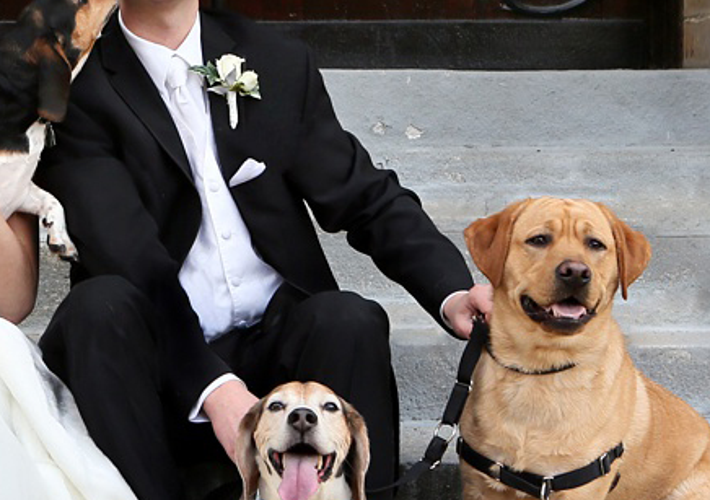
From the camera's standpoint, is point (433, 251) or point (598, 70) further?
point (598, 70)

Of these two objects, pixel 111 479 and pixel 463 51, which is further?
pixel 463 51

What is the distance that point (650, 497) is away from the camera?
10.1 ft

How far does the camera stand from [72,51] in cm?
311

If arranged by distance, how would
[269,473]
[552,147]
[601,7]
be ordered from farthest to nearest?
[601,7], [552,147], [269,473]

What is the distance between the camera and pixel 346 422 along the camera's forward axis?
2612 mm

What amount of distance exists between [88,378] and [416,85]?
7.47 feet

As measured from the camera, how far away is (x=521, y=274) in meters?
2.86

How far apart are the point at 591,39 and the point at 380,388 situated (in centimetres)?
300

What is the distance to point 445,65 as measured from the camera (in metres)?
5.57

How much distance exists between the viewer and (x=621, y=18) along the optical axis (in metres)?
5.61

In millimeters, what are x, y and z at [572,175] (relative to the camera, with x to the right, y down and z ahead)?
(610, -212, 4517)

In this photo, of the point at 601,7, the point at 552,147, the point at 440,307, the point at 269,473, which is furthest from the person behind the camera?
the point at 601,7

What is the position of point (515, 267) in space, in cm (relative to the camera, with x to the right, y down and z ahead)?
(29, 3, 287)

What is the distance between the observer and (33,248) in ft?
10.7

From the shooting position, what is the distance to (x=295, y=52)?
332 centimetres

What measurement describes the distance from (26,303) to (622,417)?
122 cm

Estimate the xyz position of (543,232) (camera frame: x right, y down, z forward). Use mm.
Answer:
(333, -32, 2843)

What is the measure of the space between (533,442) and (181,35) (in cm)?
111

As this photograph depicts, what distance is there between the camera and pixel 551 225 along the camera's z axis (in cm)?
284

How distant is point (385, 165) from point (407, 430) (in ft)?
3.56

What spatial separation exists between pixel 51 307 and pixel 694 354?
160cm

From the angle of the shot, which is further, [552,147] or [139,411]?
[552,147]
